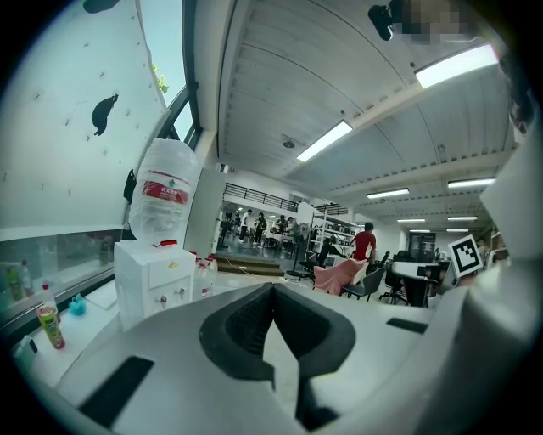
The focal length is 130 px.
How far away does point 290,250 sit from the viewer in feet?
14.12

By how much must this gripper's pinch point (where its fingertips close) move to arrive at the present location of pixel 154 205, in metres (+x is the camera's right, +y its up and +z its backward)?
(-0.450, 0.099, -0.283)

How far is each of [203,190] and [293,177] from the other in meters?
2.61

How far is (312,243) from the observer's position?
3.67 meters

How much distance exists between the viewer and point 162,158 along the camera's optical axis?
1.298ft

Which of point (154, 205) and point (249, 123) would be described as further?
point (249, 123)

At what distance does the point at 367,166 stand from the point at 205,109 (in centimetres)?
328.6

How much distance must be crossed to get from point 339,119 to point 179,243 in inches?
121.29

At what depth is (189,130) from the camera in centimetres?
164.6

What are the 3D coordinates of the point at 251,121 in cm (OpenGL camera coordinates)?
(-33.9, 171.8, -199.0)

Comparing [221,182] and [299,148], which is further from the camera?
[299,148]

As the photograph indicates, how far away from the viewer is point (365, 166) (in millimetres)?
2394

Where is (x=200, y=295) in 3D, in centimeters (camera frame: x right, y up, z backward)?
(-77.7, -87.2, -119.9)

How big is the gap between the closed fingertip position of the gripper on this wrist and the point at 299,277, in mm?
3183

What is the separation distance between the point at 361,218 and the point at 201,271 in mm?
5546

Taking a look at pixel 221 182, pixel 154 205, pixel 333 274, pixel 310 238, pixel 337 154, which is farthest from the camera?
pixel 310 238

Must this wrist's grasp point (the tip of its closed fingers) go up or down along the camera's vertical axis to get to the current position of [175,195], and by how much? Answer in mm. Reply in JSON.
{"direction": "up", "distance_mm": 142}

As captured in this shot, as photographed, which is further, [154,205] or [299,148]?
[299,148]

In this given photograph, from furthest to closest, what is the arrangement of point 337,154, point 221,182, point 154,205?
point 337,154 → point 221,182 → point 154,205

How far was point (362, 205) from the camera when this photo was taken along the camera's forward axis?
4245 mm

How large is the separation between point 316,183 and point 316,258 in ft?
7.41

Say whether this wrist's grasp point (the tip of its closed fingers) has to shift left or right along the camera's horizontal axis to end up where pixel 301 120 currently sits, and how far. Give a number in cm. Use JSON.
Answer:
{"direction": "right", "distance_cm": 49.5}

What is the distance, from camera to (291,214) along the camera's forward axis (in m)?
4.69

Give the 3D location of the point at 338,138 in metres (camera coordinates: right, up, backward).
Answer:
(0.976, 1.142, -1.553)

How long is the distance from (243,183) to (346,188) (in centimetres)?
363.3

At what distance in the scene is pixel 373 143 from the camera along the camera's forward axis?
169.7 cm

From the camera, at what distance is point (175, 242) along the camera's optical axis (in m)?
0.51
